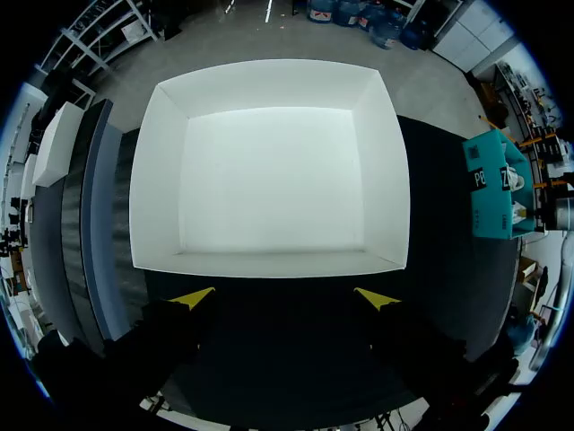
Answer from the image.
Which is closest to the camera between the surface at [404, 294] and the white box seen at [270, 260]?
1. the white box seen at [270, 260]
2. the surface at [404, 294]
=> 1
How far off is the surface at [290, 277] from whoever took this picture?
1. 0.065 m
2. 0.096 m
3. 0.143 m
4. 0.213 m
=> 4
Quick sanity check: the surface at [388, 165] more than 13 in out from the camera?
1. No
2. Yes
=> 1
